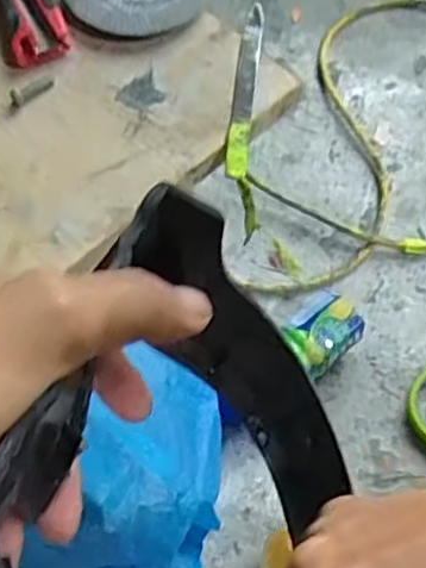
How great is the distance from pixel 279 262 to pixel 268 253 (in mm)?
17

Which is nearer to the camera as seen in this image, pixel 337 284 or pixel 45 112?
pixel 45 112

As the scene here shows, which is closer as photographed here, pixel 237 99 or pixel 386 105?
pixel 237 99

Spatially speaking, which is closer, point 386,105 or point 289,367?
point 289,367

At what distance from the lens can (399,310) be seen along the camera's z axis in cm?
79.5

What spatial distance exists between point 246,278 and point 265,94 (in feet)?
1.262

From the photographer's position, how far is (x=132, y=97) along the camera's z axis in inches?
17.93

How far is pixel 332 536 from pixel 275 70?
0.297 m

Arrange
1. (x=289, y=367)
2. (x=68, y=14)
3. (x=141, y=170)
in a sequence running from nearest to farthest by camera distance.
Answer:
(x=289, y=367)
(x=141, y=170)
(x=68, y=14)

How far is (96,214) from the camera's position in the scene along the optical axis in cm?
41.8

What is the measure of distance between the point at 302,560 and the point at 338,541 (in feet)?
0.053

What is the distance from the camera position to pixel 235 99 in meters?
0.457

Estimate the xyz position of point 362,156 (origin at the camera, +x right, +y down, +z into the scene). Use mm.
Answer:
(179, -152, 887)

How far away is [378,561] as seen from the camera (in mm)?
272

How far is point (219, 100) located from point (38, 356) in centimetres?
32.3

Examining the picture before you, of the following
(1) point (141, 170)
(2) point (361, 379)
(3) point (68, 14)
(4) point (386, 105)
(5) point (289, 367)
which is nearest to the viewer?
(5) point (289, 367)

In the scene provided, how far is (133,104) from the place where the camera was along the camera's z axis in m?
0.452

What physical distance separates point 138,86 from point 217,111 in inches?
2.05

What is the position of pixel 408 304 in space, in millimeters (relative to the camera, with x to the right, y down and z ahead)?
(214, 23, 799)

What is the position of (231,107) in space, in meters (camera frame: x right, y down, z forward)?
(0.011, -0.107, 0.453)

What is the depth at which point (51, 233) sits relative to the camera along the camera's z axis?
0.412m

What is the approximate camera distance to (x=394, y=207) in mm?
853

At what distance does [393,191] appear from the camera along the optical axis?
33.87 inches
